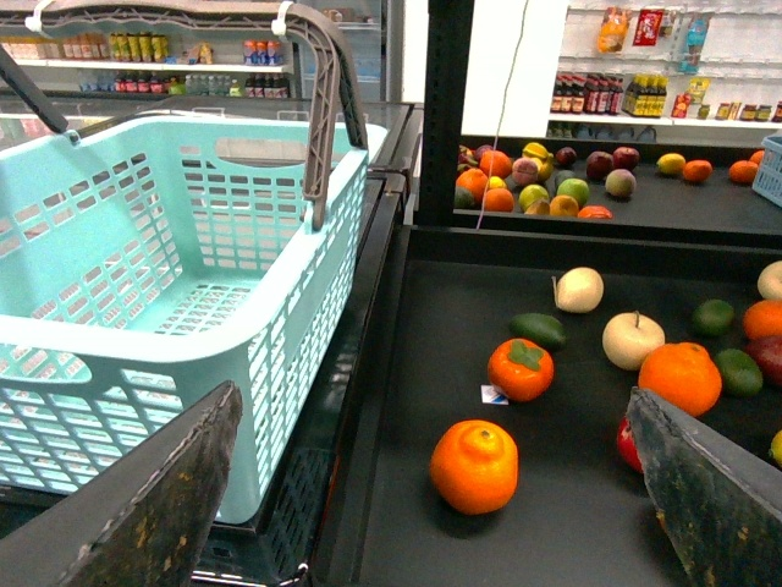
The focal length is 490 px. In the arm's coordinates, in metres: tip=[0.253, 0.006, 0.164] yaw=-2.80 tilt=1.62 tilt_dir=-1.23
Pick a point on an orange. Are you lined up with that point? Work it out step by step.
Orange: at (475, 465)
Where the gripper would land if lowered straight down: below the picture
Gap right in the picture ~ 0.085 m
Gap up in the picture ~ 0.275 m
Picture right, in the arm's axes = (cos(yaw), sin(yaw)) = (cos(-2.80), sin(-2.80)) = (-0.942, -0.335)
Picture up, in the arm's axes = (-sin(yaw), cos(yaw)) = (0.335, -0.942)
Move = gap right * picture right + gap up * picture up = 0.085 * (-0.942, -0.335) + 0.275 * (0.335, -0.942) = (0.012, -0.288) m
Target = tip + move = (0.253, 0.006) + (0.012, -0.288) = (0.265, -0.282) m
Length of the move = sqrt(0.012**2 + (-0.288)**2) = 0.288 m
Lined up (within 0.02 m)? 0.288 >= 0.02, so no
